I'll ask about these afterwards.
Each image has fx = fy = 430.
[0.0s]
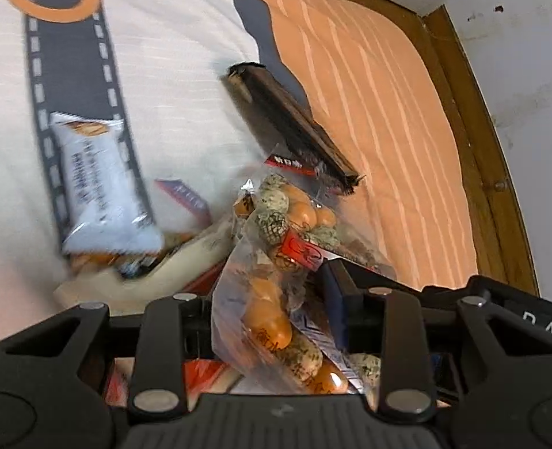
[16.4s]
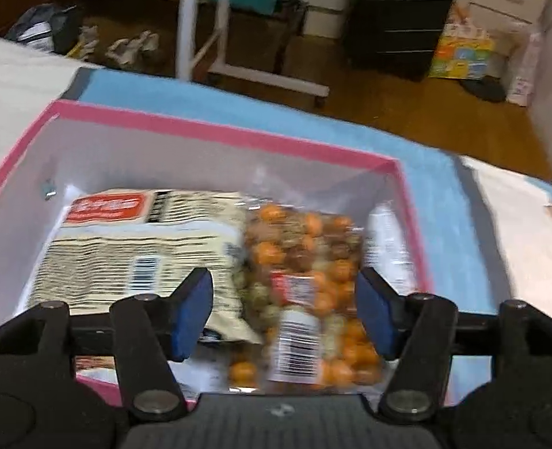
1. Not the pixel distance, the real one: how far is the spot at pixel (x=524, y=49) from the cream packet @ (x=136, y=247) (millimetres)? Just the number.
1766
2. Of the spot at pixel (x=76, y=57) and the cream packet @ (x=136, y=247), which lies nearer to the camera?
cream packet @ (x=136, y=247)
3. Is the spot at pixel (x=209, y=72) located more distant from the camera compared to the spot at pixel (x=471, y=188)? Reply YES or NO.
YES
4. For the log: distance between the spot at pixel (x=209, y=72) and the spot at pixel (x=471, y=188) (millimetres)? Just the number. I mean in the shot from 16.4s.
1013
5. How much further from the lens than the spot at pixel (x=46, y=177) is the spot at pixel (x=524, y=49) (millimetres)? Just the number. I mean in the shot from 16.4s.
1128
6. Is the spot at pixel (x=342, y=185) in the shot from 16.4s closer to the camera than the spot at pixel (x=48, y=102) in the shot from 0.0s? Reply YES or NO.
NO
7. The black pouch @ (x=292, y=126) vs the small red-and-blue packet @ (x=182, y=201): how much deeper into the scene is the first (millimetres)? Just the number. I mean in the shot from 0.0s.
43
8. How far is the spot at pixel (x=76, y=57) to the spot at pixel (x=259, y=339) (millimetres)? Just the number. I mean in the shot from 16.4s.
1026
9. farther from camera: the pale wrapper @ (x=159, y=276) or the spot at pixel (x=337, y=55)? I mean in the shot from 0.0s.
spot at pixel (x=337, y=55)
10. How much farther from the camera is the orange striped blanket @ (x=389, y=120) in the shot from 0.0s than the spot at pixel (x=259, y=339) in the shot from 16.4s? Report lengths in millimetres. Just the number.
152
